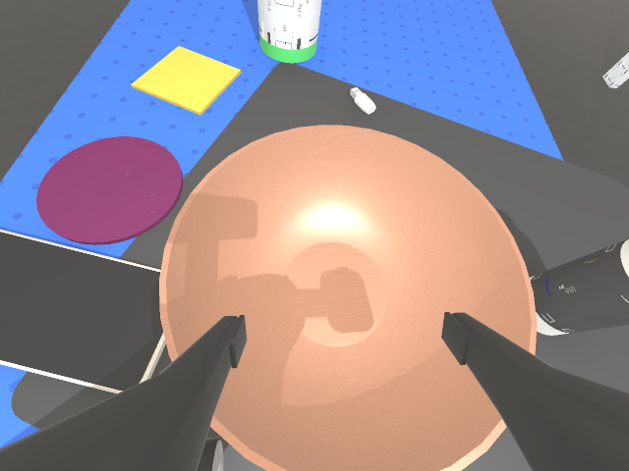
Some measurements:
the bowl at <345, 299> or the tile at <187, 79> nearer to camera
bowl
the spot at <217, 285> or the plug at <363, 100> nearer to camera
spot at <217, 285>
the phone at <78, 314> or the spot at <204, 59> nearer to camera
phone at <78, 314>
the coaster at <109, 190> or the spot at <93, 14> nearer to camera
coaster at <109, 190>
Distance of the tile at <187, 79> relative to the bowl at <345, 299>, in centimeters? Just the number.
27.2
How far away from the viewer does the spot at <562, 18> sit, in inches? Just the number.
75.0
